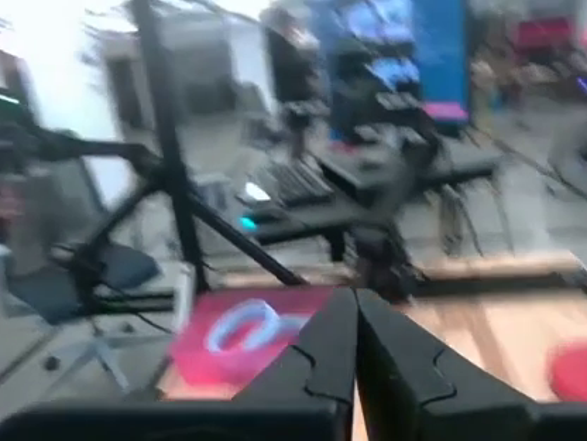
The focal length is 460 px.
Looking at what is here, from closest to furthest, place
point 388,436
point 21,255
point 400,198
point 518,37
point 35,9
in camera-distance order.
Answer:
point 388,436 → point 400,198 → point 21,255 → point 35,9 → point 518,37

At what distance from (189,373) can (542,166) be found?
488.4 cm

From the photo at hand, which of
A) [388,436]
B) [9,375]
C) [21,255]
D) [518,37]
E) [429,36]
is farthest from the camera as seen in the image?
[518,37]

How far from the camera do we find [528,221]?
3.690 m

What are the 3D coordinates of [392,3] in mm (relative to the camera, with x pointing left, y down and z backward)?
(-257, -558, -1177)

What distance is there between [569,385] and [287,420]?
67.2 cm

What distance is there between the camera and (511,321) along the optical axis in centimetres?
76.4

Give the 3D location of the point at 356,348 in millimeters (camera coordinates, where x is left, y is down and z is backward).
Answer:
(-12, 23, -83)

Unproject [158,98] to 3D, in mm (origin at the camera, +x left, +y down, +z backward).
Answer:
(235, -213, -813)

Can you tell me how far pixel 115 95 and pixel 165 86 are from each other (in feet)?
12.814

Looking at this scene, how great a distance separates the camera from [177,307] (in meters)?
0.862

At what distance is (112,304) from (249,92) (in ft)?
14.440

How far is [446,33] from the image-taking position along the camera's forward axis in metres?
1.038

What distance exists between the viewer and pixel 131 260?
210.9 centimetres

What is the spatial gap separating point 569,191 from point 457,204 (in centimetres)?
318.5

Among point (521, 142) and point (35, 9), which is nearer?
point (35, 9)

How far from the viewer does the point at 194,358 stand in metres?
0.691

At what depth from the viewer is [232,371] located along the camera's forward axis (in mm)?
691

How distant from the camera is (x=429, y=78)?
44.03 inches

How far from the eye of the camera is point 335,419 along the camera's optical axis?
0.036 metres

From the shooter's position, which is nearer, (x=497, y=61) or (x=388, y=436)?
(x=388, y=436)

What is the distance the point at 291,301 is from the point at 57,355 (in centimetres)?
198.8

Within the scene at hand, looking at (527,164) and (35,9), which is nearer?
(35,9)
